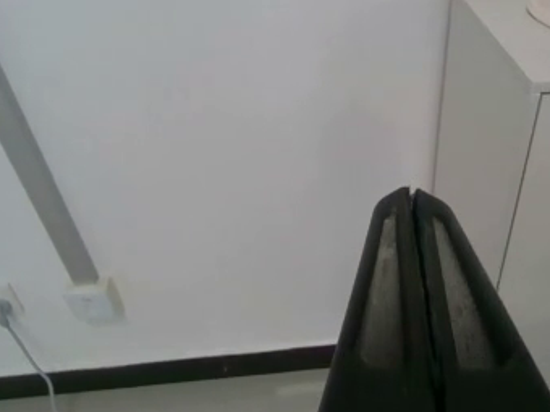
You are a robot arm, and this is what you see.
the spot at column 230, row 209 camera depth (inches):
28
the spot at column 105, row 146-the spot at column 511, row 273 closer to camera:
spot at column 511, row 273
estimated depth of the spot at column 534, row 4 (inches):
17
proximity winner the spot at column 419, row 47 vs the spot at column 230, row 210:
spot at column 419, row 47
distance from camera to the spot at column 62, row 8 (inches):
23
